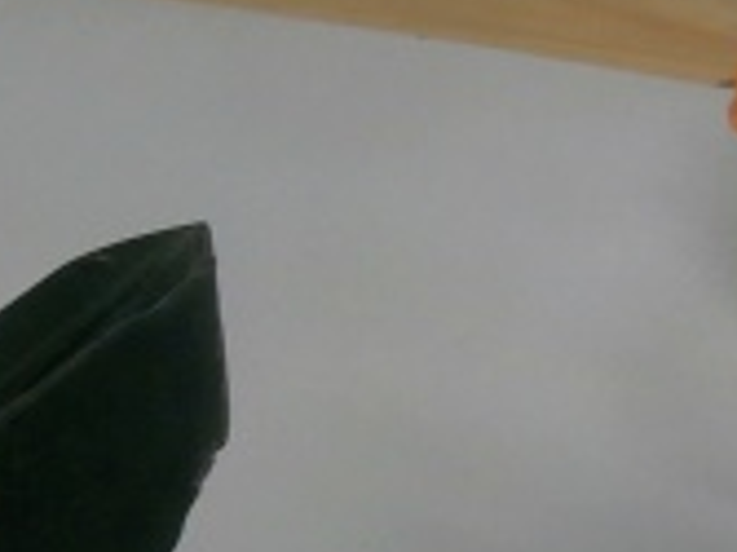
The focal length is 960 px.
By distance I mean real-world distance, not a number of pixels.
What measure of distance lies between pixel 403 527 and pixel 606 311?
0.092 metres

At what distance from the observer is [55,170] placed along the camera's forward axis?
0.433 metres

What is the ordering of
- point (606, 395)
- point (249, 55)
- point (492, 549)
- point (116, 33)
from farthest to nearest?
point (116, 33) → point (249, 55) → point (606, 395) → point (492, 549)

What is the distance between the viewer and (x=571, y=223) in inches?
13.14

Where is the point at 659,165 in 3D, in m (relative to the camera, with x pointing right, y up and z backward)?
(0.108, 0.041, -0.341)

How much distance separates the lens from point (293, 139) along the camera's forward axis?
40.7 centimetres

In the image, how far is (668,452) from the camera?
0.264m

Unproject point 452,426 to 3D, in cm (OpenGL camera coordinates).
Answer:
(2.6, -4.4, -29.1)

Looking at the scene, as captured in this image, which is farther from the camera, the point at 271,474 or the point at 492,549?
the point at 271,474

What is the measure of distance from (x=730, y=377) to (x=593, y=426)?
1.71 inches

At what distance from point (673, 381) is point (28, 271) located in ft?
0.794

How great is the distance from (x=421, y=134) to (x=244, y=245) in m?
0.081

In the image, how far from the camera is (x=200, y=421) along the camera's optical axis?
0.087 m

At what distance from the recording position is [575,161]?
1.162 feet

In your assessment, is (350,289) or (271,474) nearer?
(271,474)

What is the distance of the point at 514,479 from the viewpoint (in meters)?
0.273

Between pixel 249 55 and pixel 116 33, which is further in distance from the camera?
pixel 116 33

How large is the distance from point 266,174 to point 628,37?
0.587ft

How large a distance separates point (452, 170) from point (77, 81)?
0.665ft

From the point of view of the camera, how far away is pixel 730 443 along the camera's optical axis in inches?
10.19

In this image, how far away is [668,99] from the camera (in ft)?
1.201

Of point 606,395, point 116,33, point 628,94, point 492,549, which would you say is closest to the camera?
point 492,549

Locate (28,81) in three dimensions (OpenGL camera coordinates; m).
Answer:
(-0.154, 0.092, -0.489)
